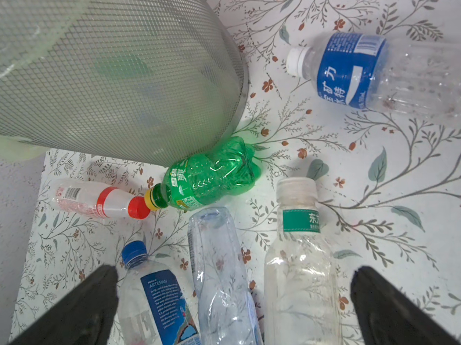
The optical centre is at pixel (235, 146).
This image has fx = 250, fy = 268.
[request] In the camera's frame, with x right, y down, z forward, what is the (x, y, z) position of the green bottle in cm?
[reply] -2.0, 3.2, 27.5
